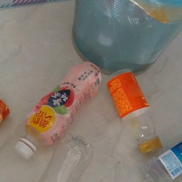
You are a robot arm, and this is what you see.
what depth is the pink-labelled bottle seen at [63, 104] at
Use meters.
0.365 meters.
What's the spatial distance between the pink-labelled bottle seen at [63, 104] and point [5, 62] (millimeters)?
Estimated: 180 millimeters.
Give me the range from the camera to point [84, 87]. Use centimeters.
Close to 40.2 centimeters.
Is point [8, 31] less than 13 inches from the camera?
no
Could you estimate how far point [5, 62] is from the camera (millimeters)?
Looks like 459 millimeters.
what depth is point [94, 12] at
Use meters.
Point [94, 12] sits about 0.372 meters away.
